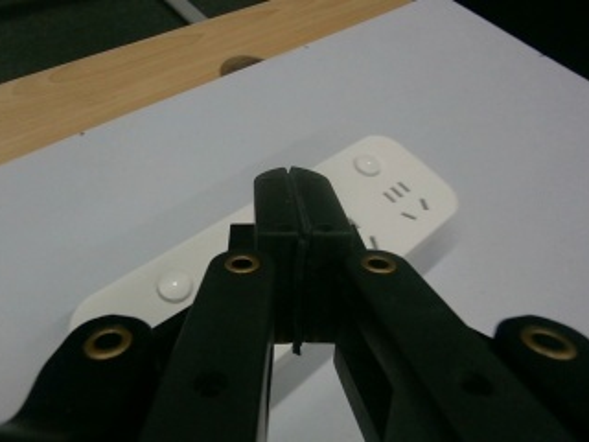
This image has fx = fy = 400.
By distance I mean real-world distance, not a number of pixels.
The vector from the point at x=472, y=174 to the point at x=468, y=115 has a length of 6.7 centimeters.
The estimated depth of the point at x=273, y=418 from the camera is 17.5 centimeters.
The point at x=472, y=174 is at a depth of 28.9 centimeters.
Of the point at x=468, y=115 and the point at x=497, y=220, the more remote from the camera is the point at x=468, y=115.
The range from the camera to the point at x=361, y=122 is 30.1 centimeters.
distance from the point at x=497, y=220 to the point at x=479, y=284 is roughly 5.5 centimeters
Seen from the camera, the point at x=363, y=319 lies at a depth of 7.1 centimeters.
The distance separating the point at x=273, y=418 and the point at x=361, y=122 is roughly 21.2 centimeters.
